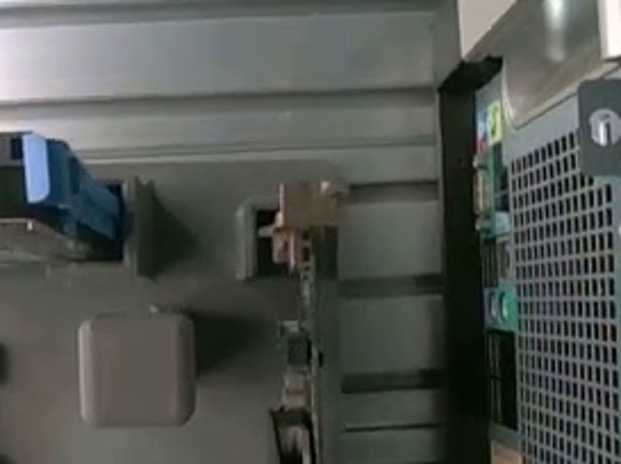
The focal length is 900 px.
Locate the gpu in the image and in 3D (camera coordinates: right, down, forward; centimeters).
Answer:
[296,460], at (-0.5, 7.6, 29.0)

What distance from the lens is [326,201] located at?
0.252 m

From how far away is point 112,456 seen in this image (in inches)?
14.14

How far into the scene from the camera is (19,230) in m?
0.229

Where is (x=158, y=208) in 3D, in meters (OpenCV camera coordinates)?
(-0.063, -0.009, 0.370)

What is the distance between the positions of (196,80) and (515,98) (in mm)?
131

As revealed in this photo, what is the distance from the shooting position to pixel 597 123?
23.1cm

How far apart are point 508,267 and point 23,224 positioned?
18.1cm

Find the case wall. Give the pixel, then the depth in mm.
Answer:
[581, 324], 266 mm

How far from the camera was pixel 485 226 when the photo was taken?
0.353 m

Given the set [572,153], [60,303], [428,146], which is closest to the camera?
[572,153]

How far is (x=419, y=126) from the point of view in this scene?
385 millimetres

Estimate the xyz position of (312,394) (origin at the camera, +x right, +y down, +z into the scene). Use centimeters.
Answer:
(0.1, 5.3, 29.1)

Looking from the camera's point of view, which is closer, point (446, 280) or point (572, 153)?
point (572, 153)

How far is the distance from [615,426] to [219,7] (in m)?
0.237

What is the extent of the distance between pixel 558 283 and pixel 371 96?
135 millimetres

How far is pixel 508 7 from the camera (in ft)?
0.908

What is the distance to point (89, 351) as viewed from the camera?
0.226 metres
